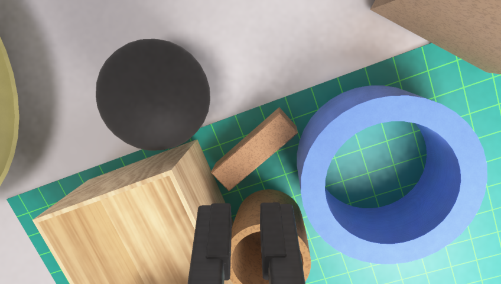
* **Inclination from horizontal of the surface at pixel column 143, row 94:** 10 deg
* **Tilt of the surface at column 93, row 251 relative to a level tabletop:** 90 deg
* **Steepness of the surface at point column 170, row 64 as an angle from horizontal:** 50 deg
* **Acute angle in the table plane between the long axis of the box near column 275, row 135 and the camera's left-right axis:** 43 deg
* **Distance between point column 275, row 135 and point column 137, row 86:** 9 centimeters
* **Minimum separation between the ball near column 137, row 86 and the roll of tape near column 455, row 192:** 6 centimeters
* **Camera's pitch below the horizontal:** 74 deg
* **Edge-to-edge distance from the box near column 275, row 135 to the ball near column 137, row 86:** 3 centimeters
